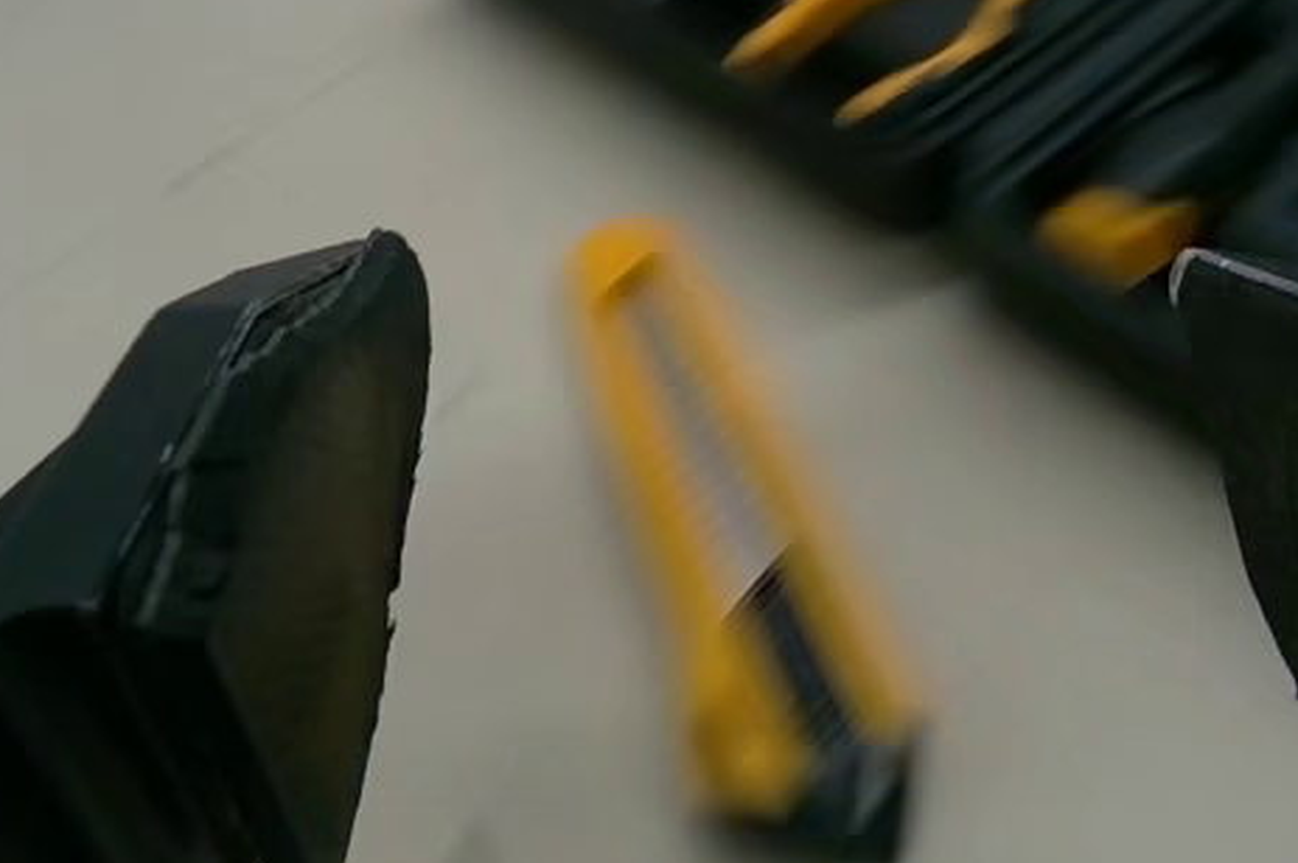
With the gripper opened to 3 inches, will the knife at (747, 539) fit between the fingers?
Yes
